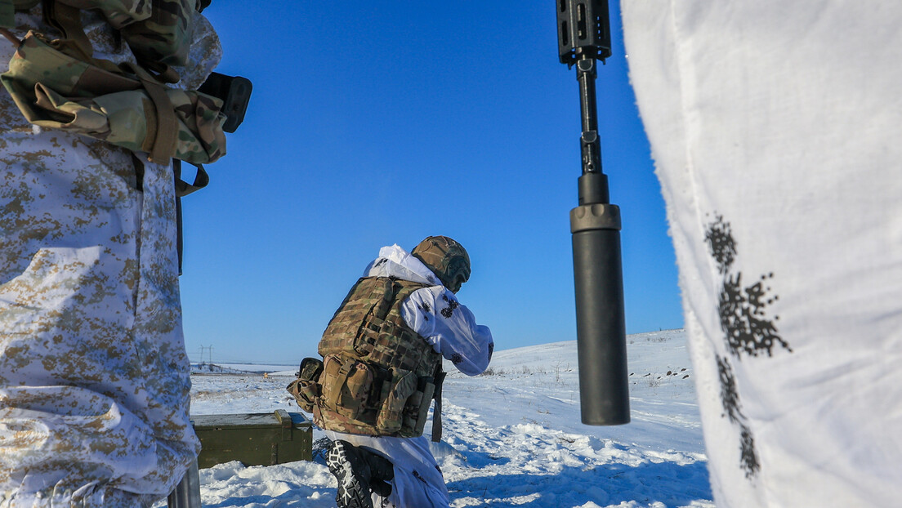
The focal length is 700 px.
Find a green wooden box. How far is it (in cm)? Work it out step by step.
Location: (253, 438)
Edges: (198, 437), (312, 438)
Span in pixels = √((312 − 198)² + (438 − 437)²) = 114 px
Real span ≈ 51.1 cm
Distance from the camera = focal length × real span / span in pixels = 700 × 51.1 / 114 = 313.8 cm
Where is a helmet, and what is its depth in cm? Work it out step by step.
Location: (444, 260)
Edges: (423, 240), (466, 280)
Span in pixels = √((466 − 423)² + (280 − 240)²) = 59 px
Real span ≈ 25.4 cm
Distance from the camera = focal length × real span / span in pixels = 700 × 25.4 / 59 = 301.4 cm
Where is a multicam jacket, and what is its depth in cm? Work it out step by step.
Location: (393, 349)
Edges: (343, 431), (436, 278)
Span in pixels = √((436 − 343)² + (431 − 278)²) = 179 px
Real span ≈ 71.1 cm
Distance from the camera = focal length × real span / span in pixels = 700 × 71.1 / 179 = 278.0 cm
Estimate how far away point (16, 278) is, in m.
1.282
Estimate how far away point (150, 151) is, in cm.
143.3
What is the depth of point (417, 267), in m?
2.926
